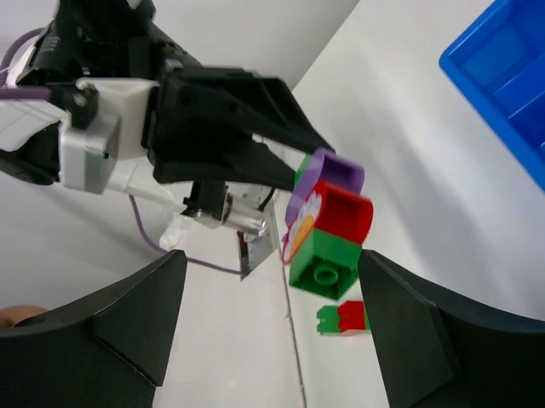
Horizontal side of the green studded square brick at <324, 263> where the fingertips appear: left
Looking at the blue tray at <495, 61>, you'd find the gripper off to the left in this shot.
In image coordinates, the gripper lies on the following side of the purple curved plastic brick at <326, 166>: left.
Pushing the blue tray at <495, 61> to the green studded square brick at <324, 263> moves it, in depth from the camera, closer
